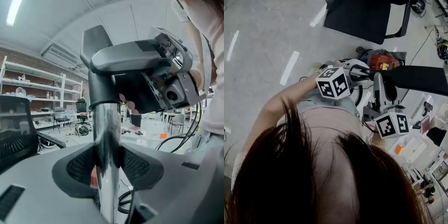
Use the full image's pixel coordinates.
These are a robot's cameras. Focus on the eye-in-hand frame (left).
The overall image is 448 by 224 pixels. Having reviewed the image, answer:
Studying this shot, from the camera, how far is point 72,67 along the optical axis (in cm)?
292.9

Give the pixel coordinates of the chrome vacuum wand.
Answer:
(106, 149)

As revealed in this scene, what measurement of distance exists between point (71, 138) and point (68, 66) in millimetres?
3168

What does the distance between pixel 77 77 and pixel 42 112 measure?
2823 mm

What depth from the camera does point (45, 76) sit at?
6.666ft

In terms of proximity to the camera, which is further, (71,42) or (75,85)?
(75,85)

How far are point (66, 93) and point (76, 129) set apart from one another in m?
2.201

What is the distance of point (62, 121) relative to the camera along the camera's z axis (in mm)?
2145

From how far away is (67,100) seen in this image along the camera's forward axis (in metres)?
2.819

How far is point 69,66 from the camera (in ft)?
9.246

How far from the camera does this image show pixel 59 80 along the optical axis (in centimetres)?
266.2

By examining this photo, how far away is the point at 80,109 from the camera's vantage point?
10.449 feet

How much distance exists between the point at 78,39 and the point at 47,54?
1.291m

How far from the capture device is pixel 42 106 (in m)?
2.207

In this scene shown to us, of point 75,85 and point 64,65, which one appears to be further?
point 75,85

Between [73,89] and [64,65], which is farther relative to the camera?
[73,89]

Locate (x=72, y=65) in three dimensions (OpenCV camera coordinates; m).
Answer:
(-1.820, -2.126, 2.803)

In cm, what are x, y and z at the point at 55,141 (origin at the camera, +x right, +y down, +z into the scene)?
(-45.1, 25.1, 49.3)
